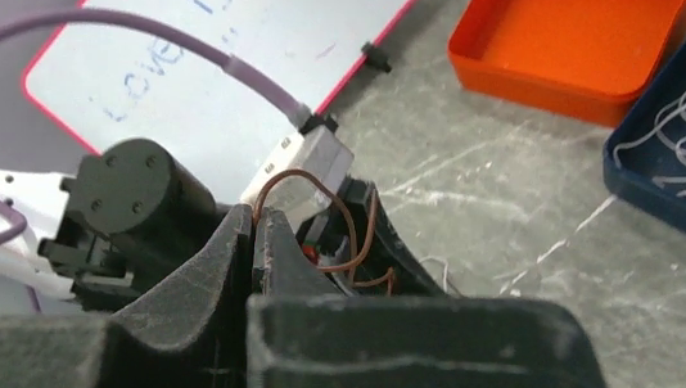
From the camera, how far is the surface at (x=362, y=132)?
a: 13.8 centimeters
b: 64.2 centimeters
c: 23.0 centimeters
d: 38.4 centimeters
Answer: b
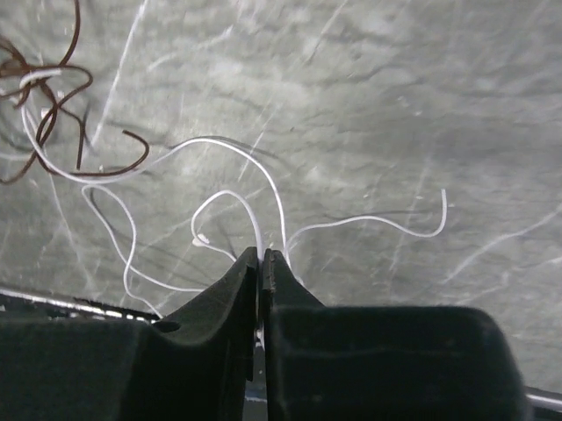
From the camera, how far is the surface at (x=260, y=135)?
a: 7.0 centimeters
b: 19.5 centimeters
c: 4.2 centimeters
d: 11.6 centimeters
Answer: b
